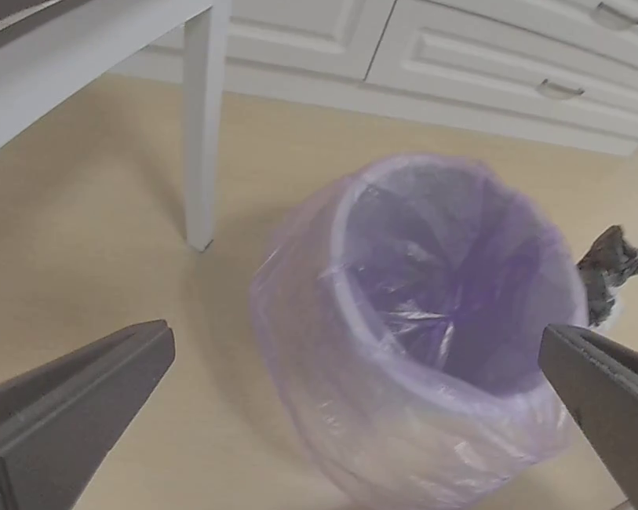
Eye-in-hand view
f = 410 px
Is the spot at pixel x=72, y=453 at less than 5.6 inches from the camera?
yes
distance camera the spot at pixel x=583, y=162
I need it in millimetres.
Along the camera's viewing axis, the spot at pixel x=583, y=162 is 836 millimetres out.
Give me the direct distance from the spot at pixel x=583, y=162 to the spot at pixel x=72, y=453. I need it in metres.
The vector from the spot at pixel x=583, y=162 to the spot at pixel x=72, y=453 has a length of 1.047 metres.
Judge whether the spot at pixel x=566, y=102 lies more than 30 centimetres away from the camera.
yes
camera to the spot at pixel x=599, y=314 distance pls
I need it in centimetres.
The range from the camera to the spot at pixel x=599, y=314 is 52.9 centimetres.
